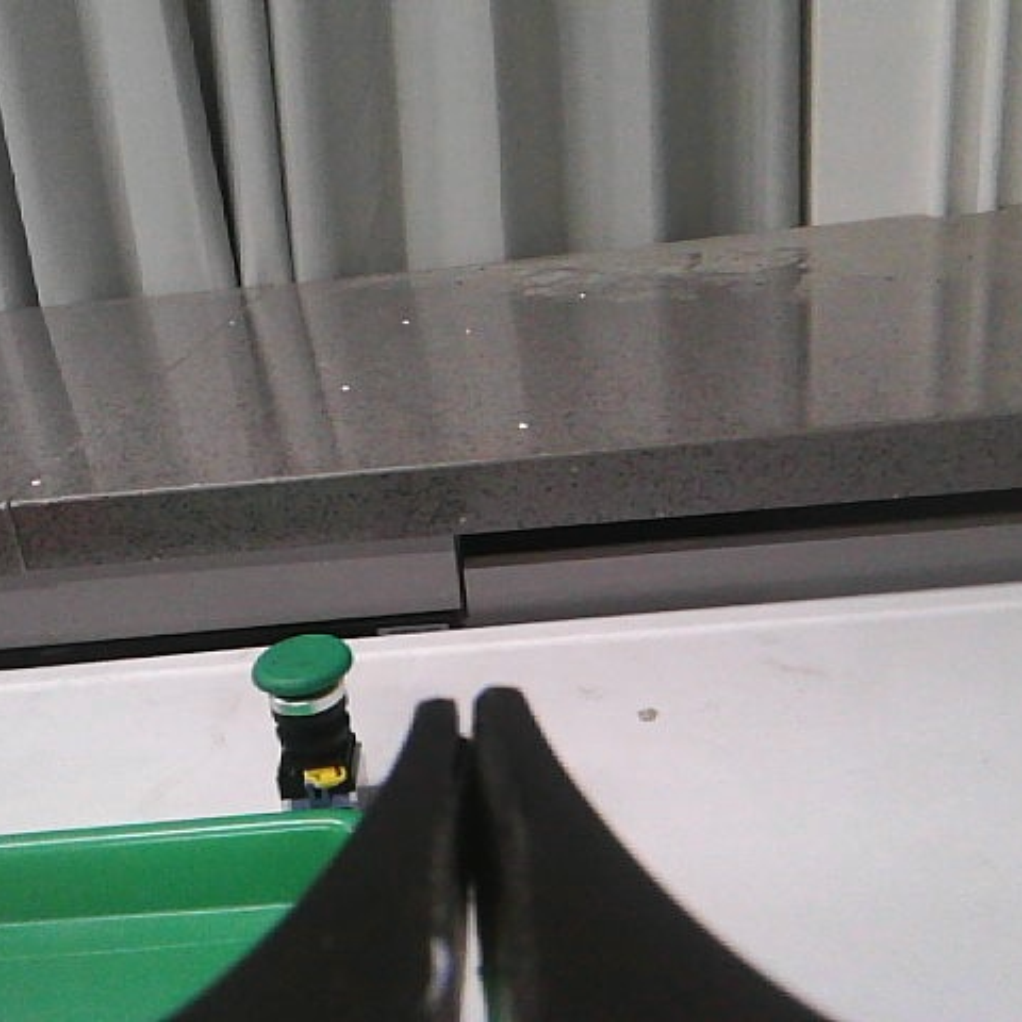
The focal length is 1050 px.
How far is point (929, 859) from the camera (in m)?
0.376
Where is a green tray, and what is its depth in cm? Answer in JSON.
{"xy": [113, 920], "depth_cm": 38.9}
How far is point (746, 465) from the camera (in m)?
0.519
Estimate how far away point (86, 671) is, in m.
0.571
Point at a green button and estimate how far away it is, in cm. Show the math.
Location: (299, 669)
Endpoints: (254, 667), (350, 667)
Size in pixels = 350 - 254 = 96 px
Physical size ≈ 3.7 cm
Depth = focal length · physical size / size in pixels = 1050 · 3.7 / 96 = 40.5 cm
